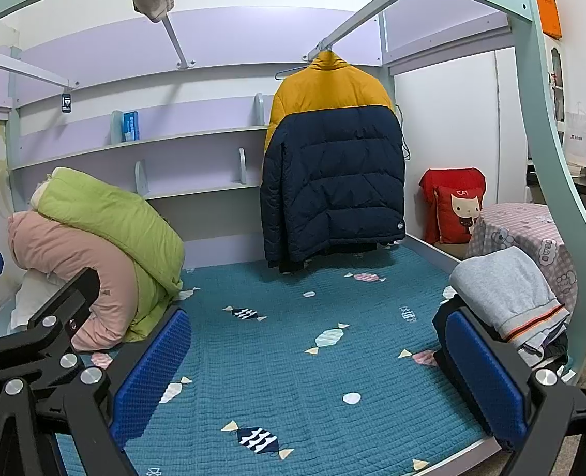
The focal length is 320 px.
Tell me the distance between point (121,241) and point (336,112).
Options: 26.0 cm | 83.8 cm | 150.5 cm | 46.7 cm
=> 83.8 cm
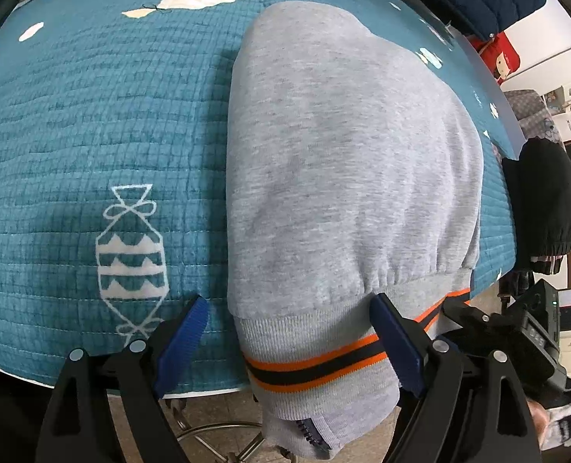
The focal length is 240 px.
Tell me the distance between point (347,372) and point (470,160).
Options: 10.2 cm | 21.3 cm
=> 21.3 cm
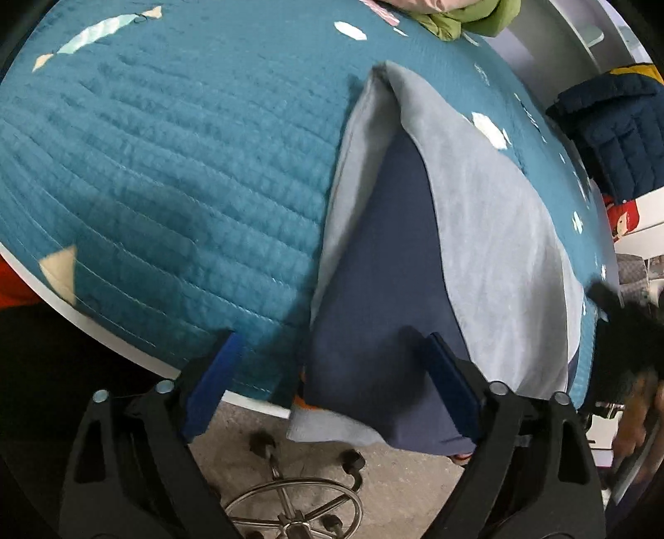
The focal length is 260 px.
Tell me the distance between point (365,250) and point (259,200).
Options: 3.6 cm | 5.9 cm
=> 5.9 cm
